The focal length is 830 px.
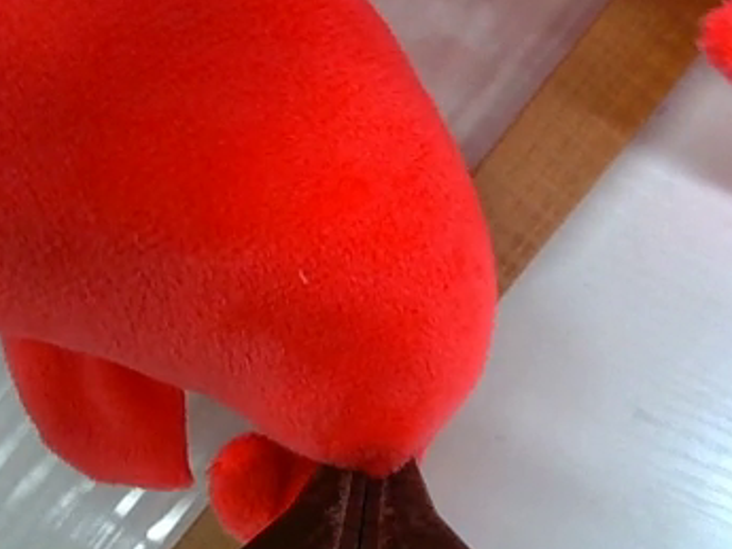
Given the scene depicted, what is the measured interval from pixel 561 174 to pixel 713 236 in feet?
0.136

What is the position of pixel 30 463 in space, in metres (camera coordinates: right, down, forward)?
(-0.080, 0.045, 0.198)

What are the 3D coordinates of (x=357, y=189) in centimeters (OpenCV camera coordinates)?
(-0.1, -1.3, 13.0)

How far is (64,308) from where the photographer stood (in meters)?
0.131

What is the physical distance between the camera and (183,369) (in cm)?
13.4

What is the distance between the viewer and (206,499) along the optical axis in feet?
0.616

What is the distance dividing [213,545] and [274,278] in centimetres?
7.3

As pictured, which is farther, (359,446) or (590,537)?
(590,537)

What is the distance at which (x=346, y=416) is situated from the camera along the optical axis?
12.9 cm

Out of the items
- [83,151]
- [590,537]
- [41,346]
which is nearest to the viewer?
[83,151]

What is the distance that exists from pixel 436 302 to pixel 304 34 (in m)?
0.045

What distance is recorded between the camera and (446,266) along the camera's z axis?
0.132 metres

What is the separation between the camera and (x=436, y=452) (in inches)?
7.24

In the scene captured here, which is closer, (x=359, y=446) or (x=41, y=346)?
(x=359, y=446)

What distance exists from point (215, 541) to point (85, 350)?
55 millimetres

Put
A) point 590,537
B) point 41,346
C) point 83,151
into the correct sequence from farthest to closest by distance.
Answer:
point 590,537 > point 41,346 > point 83,151

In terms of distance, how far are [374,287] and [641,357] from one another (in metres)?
0.078

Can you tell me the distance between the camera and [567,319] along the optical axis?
181 millimetres

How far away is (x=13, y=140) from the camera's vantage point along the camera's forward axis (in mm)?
125

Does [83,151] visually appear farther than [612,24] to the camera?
No

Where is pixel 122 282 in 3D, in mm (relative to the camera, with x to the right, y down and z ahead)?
(-37, 2, 128)

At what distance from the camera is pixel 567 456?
0.584 ft
